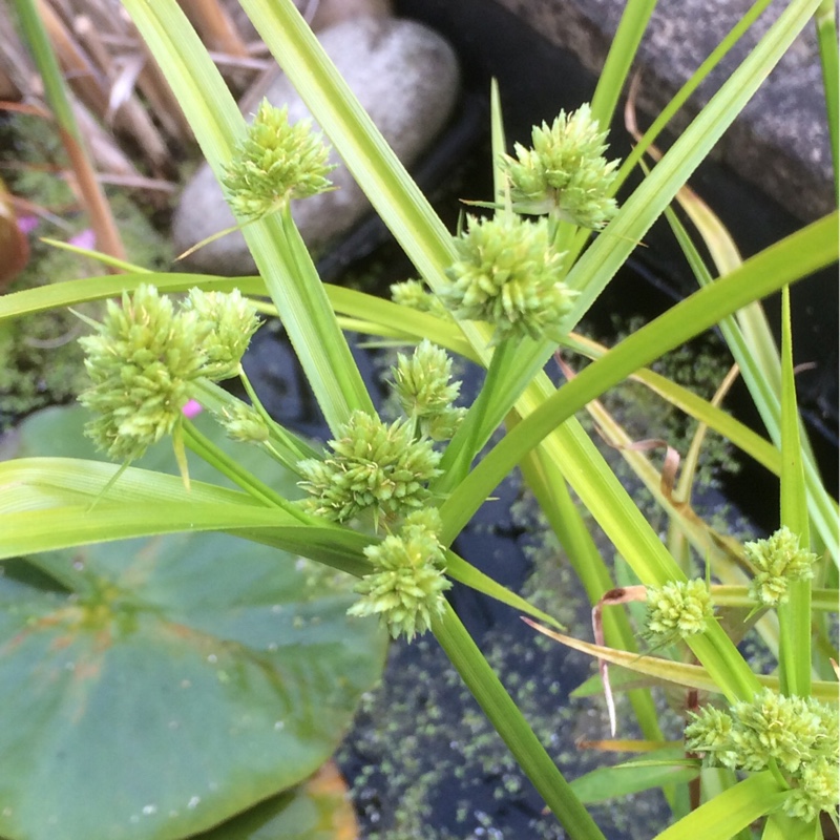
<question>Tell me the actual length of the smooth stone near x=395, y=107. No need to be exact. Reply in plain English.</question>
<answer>It's 14 cm long.</answer>
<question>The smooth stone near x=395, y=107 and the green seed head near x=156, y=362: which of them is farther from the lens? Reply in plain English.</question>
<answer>The smooth stone lies farther out.</answer>
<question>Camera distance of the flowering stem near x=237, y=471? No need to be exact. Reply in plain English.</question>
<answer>Close to 13 cm.</answer>
